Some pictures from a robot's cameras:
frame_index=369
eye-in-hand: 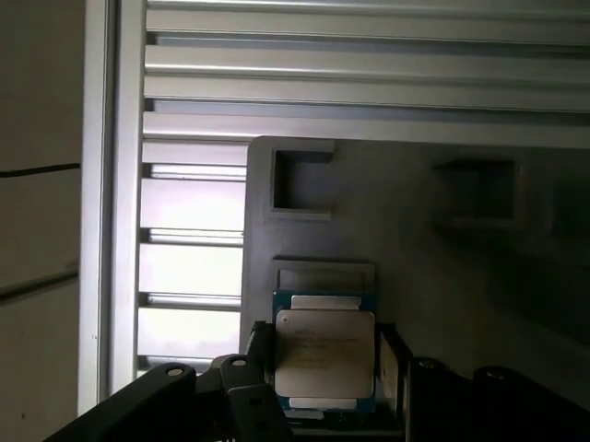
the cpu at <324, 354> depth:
6.0 in
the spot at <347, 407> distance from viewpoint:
6.1 in
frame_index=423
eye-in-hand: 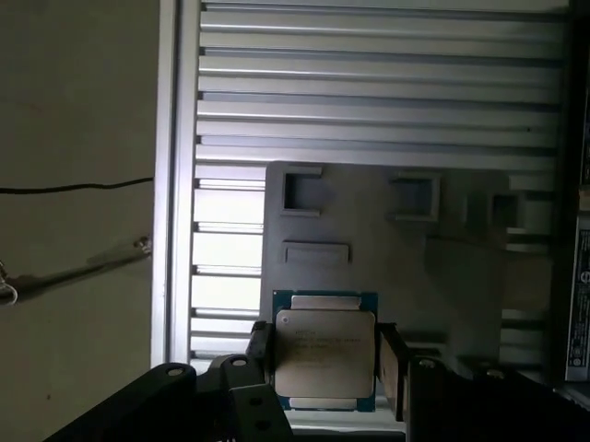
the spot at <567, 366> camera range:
12.2 in
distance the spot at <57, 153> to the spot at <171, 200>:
41.7 in
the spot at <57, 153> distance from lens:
45.2 in
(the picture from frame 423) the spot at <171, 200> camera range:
13.1 in
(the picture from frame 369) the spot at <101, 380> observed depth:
8.8 in
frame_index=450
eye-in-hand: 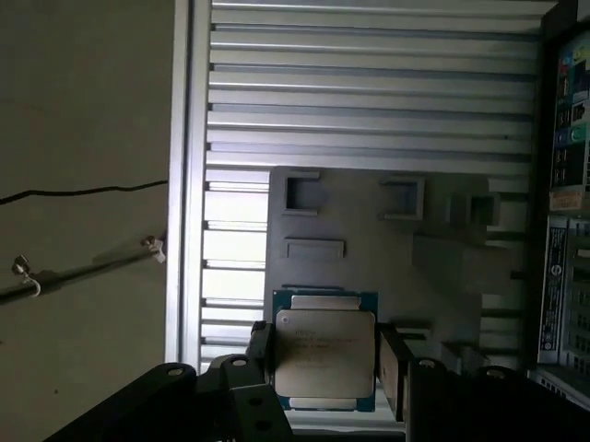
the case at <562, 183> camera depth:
12.8 in
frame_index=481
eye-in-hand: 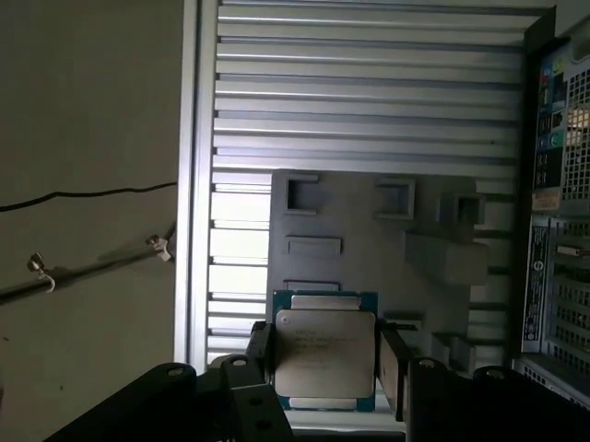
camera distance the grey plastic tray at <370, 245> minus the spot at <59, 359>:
-34.0 in
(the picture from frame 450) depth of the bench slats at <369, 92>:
14.2 in
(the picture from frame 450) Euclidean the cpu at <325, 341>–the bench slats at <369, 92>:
11.1 in
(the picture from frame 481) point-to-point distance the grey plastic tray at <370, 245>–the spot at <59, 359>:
52.0 in
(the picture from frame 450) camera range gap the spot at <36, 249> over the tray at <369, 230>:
32.9 in
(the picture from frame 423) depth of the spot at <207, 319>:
13.2 in
